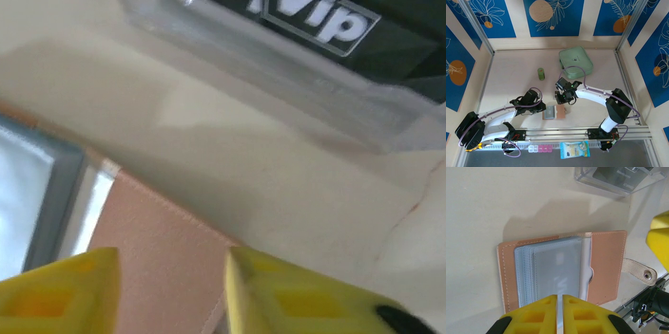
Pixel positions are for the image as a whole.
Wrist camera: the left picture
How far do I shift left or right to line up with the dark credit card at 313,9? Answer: 3.5 centimetres to the right.
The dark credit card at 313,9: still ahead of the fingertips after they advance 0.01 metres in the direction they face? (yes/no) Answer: Yes
